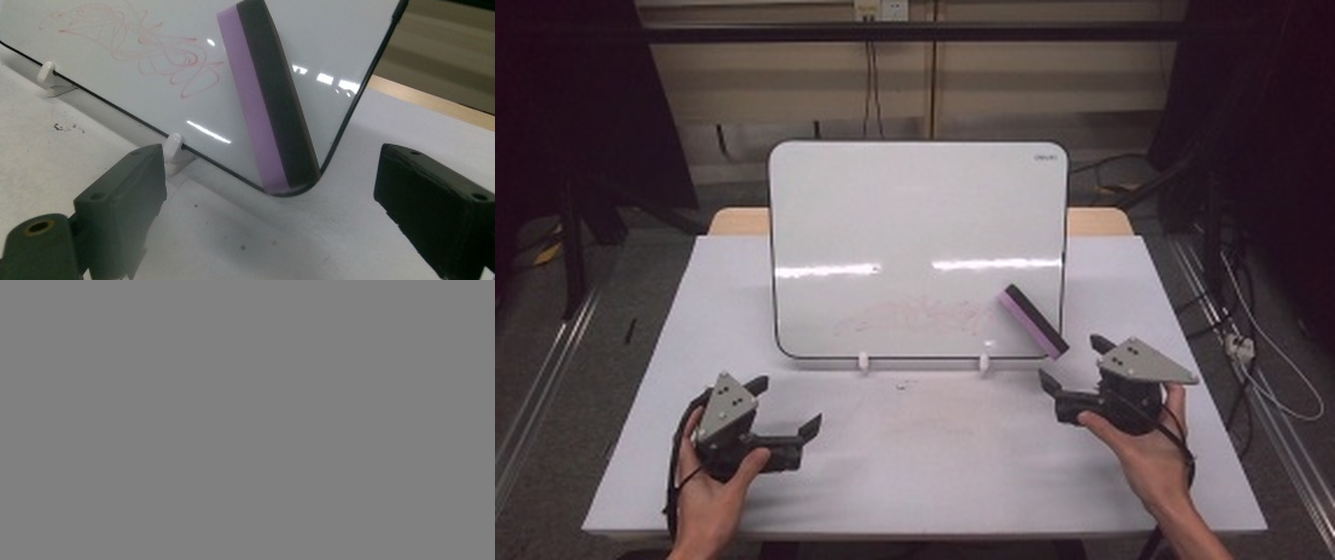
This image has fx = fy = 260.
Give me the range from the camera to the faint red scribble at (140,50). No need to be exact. 225 millimetres, roughly.
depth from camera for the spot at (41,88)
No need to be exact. It's roughly 278 millimetres from the lens.
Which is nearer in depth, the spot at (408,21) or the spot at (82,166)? Pretty sure it's the spot at (82,166).
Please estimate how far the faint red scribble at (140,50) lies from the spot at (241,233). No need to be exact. The distance is about 173 millimetres.
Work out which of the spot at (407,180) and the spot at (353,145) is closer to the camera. That would be the spot at (407,180).
